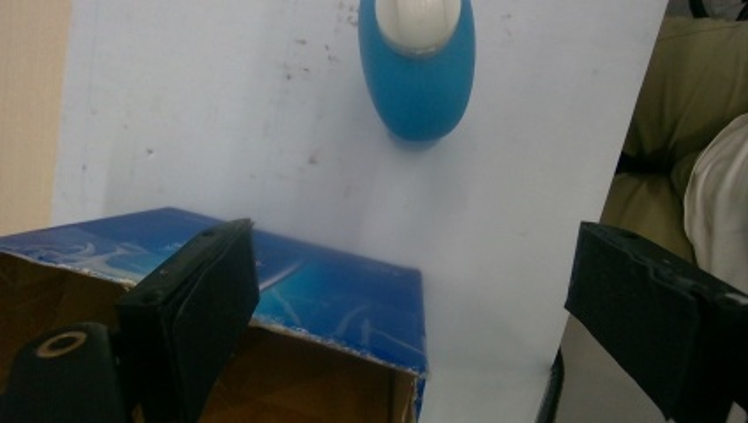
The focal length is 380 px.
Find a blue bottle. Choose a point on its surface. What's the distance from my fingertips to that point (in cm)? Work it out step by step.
Where the fingertips would meet: pixel (407, 237), depth ≈ 11.4 cm
Blue bottle: pixel (417, 32), depth ≈ 14.4 cm
Ahead = object depth - fingertip depth = 14.4 - 11.4 = 3.0 cm
Right of the fingertips ≈ 0.7 cm
Down from the fingertips ≈ -7.5 cm
Distance = sqrt(ahead^2 + right^2 + down^2) = sqrt(3.0^2 + 0.7^2 + (-7.5)^2) = 8.1 cm
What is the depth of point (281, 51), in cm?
33.4
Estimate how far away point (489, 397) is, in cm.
36.0
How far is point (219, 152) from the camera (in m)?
0.350
